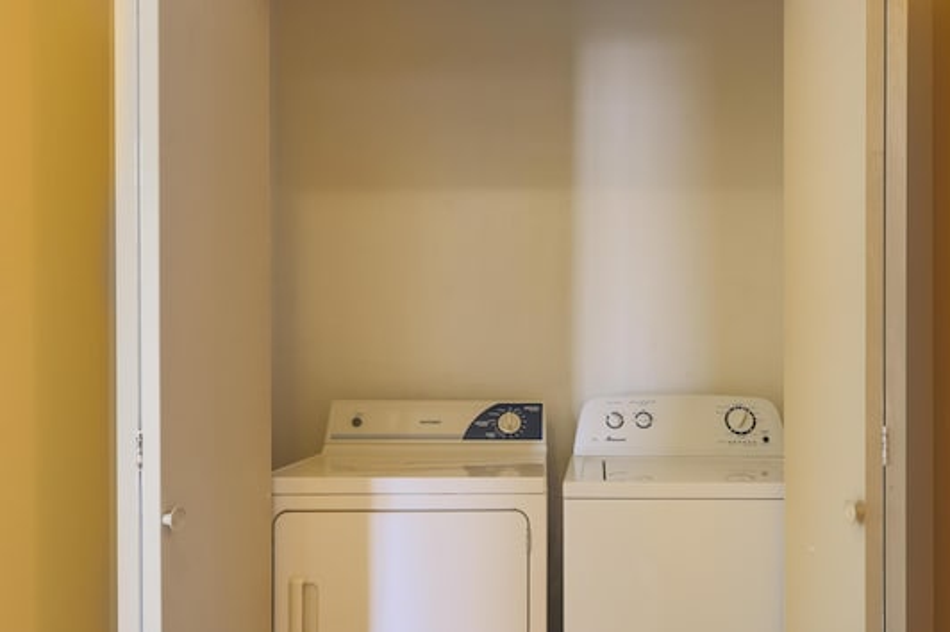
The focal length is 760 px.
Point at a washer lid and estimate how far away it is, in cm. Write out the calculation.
Location: (675, 477)
Endpoints: (565, 477), (784, 477)
Span in pixels = 784 - 565 = 219 px
True span ≈ 54.9 cm
Depth = focal length · true span / span in pixels = 760 · 54.9 / 219 = 190.5 cm
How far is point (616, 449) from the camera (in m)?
2.281
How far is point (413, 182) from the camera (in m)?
2.407
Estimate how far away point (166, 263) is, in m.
1.393
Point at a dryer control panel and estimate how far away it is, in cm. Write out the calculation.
Location: (434, 422)
Endpoints: (329, 422), (543, 420)
Span in pixels = √((543 - 329)² + (422 - 420)²) = 214 px
True span ≈ 64.9 cm
Depth = focal length · true span / span in pixels = 760 · 64.9 / 214 = 230.5 cm
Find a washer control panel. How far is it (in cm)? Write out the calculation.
Location: (679, 425)
Endpoints: (579, 425), (781, 425)
Span in pixels = 781 - 579 = 202 px
True span ≈ 60.5 cm
Depth = focal length · true span / span in pixels = 760 · 60.5 / 202 = 227.6 cm
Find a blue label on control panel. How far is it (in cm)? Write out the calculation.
Location: (508, 422)
Endpoints: (468, 427), (541, 418)
Span in pixels = √((541 - 468)² + (427 - 418)²) = 74 px
True span ≈ 22.4 cm
Depth = focal length · true span / span in pixels = 760 · 22.4 / 74 = 230.1 cm
